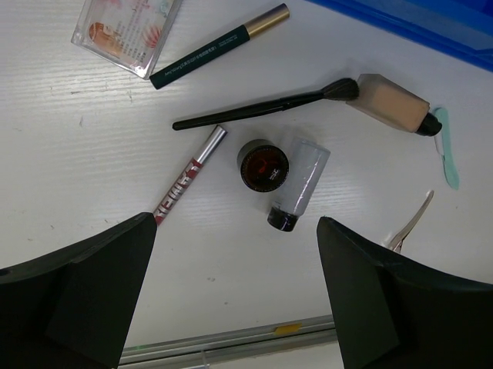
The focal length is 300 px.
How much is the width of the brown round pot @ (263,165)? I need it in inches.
2.0 in
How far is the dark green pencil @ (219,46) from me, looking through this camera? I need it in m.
0.255 m
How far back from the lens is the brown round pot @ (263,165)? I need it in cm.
27.7 cm
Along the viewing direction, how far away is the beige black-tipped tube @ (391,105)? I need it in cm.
27.9 cm
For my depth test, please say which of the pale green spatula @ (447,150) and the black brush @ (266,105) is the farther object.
the pale green spatula
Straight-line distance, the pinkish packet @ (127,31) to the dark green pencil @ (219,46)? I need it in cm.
7.4 cm
